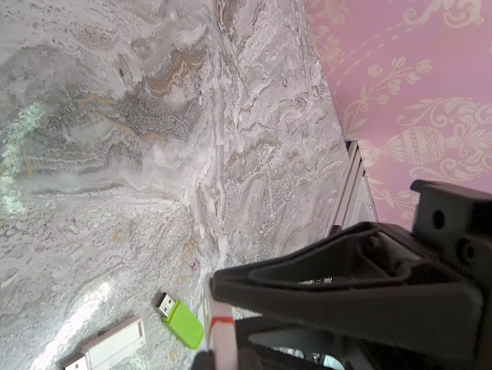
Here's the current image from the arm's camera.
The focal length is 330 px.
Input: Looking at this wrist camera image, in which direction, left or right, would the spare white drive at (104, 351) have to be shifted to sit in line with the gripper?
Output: Right
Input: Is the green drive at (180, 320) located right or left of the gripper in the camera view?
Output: Left
